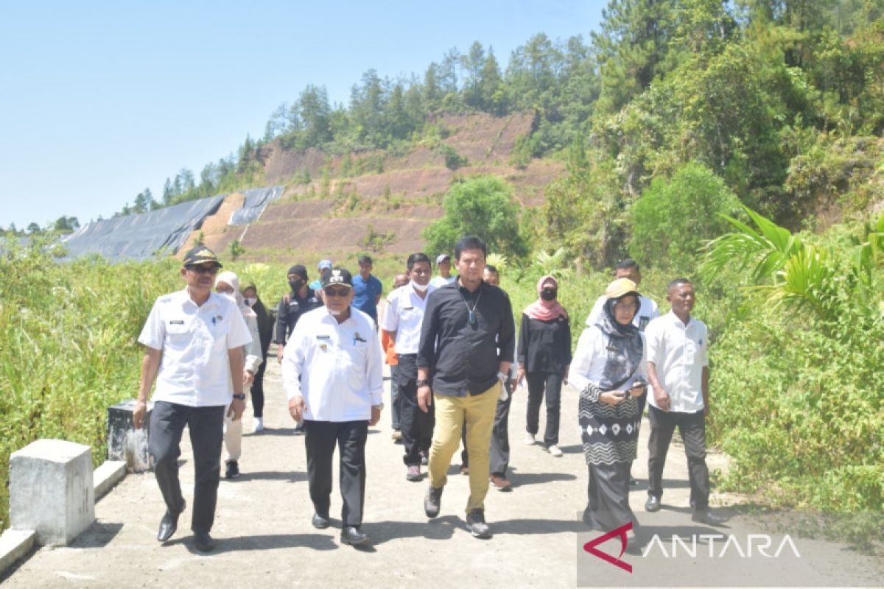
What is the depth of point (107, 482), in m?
6.63
